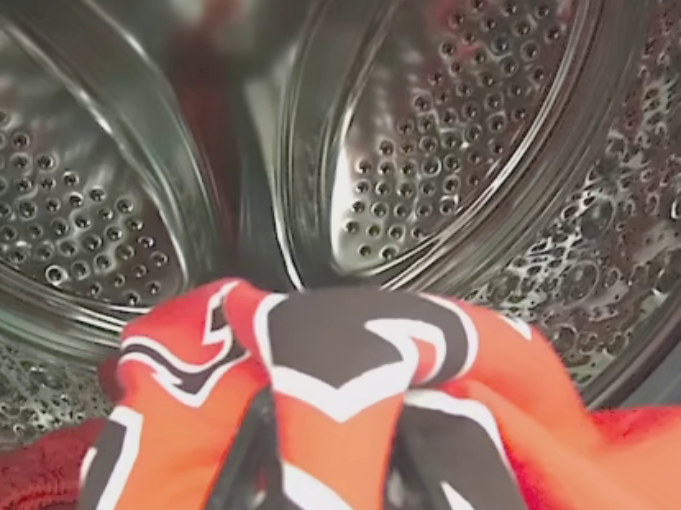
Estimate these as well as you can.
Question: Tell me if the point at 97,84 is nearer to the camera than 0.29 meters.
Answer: No

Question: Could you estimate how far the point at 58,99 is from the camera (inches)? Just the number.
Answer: 17.5

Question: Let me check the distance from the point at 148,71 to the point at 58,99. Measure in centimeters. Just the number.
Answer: 5.5

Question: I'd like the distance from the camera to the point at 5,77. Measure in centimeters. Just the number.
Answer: 43.5

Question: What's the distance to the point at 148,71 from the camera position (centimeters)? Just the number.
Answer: 43.7

